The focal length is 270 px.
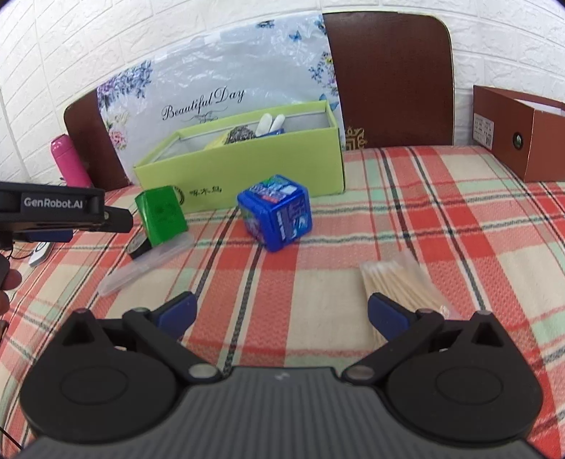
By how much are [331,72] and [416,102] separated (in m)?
0.152

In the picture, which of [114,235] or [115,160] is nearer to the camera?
[114,235]

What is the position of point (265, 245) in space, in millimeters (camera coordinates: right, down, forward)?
(-17, 16, 272)

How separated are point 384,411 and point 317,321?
161 mm

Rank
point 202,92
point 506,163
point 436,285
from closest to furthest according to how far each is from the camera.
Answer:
point 436,285 < point 506,163 < point 202,92

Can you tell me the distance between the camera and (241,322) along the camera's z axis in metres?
0.211

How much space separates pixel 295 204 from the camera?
25.9 centimetres

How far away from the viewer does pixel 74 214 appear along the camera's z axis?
0.110 metres

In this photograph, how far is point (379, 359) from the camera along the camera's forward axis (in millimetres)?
61

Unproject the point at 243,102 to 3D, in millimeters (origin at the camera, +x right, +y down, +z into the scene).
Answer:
(-67, -219, 423)

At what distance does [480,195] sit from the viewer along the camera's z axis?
10.58 inches

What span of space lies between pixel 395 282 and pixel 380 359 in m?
0.155

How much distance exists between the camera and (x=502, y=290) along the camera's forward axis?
17.1 cm

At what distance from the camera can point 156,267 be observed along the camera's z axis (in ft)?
0.947

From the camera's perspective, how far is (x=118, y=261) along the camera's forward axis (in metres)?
0.314

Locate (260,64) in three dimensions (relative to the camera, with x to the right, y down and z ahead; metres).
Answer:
(-0.035, -0.270, 0.380)

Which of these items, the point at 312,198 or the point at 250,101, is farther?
the point at 250,101

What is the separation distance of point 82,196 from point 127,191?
47.2 cm

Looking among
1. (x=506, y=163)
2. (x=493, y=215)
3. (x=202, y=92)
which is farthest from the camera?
(x=202, y=92)

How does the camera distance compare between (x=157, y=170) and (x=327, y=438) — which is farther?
(x=157, y=170)

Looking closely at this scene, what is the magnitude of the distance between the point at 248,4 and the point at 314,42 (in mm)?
138

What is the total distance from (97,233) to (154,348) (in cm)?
43.9

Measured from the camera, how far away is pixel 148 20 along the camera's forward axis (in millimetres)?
350
